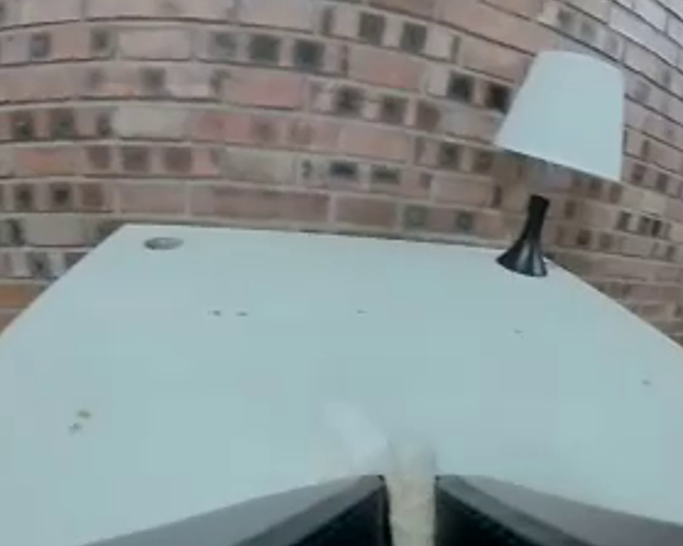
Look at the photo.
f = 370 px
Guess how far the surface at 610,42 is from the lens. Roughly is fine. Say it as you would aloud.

Twenty-two inches.

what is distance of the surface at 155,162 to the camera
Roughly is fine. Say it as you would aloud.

Twenty-two inches.

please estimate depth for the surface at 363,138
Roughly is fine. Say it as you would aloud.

Twenty-four inches.

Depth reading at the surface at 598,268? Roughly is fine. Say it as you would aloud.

Thirty-one inches.

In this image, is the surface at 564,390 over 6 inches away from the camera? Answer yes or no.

Yes.

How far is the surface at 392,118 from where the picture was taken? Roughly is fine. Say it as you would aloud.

Twenty-three inches.

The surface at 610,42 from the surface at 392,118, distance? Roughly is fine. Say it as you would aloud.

Twenty inches.

